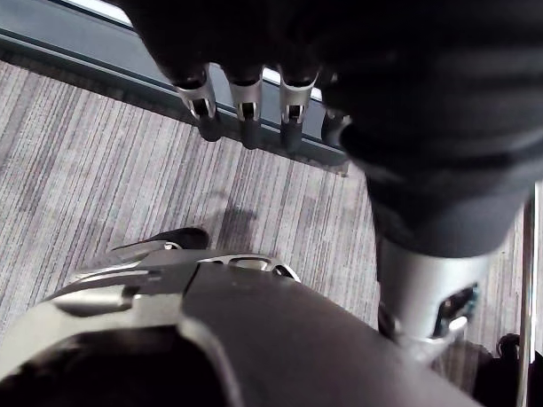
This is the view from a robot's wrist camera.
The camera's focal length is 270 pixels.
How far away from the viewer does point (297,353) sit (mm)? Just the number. 81
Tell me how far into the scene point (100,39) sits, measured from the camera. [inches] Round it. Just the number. 17
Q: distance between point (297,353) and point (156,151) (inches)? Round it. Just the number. 22
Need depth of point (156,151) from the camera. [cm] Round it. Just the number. 55
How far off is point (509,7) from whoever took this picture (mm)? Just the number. 40
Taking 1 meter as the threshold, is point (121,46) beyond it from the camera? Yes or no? no
